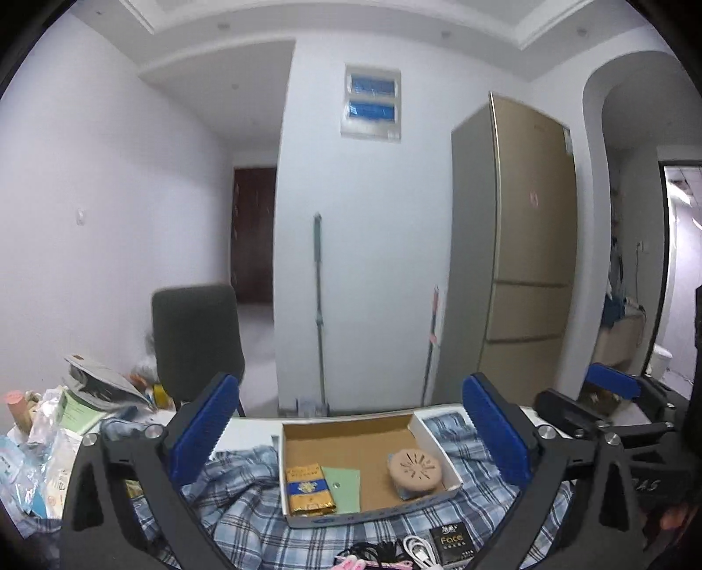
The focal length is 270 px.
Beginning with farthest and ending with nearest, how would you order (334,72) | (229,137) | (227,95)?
(229,137) > (227,95) > (334,72)

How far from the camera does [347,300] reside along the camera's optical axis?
1425mm

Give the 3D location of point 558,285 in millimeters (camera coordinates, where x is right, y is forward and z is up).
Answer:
(951, 966, 48)

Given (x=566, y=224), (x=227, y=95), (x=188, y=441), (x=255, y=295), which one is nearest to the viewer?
(x=188, y=441)

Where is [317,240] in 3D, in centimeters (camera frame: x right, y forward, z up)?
(-16.6, 133.3, 28.2)

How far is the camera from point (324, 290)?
1.405 meters

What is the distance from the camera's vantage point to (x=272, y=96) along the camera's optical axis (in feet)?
6.329

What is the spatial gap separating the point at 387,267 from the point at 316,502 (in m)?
1.239

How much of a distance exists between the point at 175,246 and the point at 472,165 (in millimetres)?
2624

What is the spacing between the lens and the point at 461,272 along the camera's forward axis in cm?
126.5

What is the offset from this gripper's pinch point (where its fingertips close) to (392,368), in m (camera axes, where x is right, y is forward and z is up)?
(0.243, 1.400, -0.392)

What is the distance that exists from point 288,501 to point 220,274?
12.347 feet

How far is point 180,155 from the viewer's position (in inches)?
80.57

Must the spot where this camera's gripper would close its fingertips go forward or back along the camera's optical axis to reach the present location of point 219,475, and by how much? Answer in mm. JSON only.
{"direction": "forward", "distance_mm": 130}

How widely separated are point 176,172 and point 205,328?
209.6 centimetres

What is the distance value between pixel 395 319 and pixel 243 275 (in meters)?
3.100

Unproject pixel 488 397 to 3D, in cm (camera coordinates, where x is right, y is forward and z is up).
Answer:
(5.2, 8.7, -3.8)

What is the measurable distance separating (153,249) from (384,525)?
2.508 m

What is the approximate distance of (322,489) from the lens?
0.944ft

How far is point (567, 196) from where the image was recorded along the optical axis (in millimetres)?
876

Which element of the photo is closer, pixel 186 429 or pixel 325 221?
pixel 186 429

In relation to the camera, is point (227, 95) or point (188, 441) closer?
point (188, 441)

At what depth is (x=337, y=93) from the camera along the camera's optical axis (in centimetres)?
118.2

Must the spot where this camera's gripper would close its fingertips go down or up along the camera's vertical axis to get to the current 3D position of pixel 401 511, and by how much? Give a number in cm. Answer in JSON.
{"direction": "down", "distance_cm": 24.9}

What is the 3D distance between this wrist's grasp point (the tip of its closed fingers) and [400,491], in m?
0.299

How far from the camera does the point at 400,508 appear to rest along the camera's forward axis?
261 mm

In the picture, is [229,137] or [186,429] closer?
[186,429]
